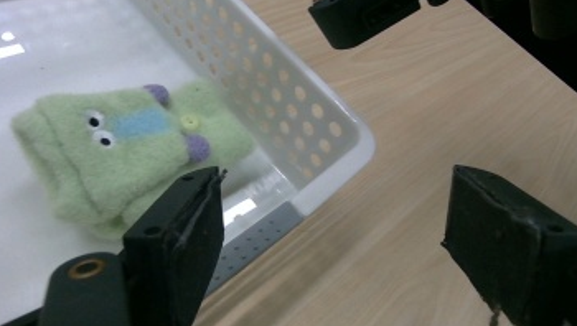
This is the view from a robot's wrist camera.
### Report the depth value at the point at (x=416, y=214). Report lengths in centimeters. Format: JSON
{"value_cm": 27.0}

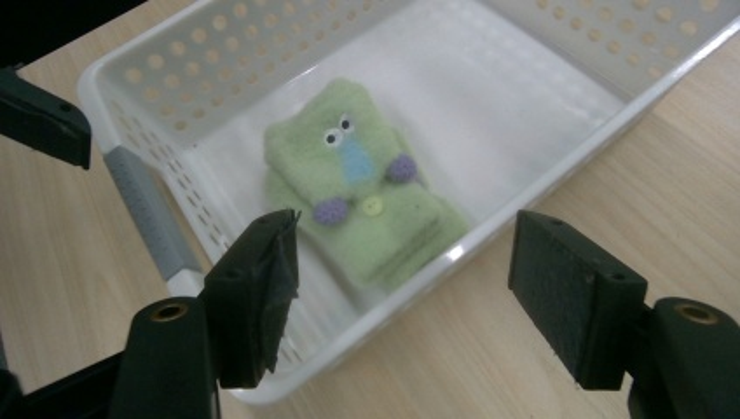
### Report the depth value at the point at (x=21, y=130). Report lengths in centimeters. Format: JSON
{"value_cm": 13.2}

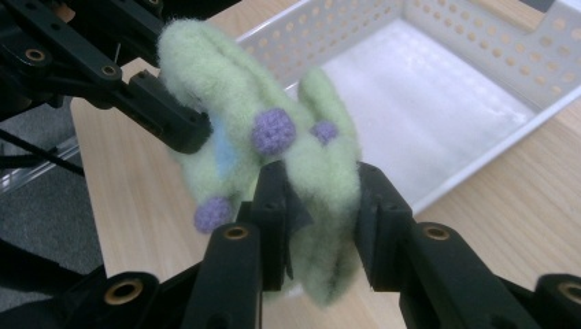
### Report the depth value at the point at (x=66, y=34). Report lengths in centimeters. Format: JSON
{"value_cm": 11.6}

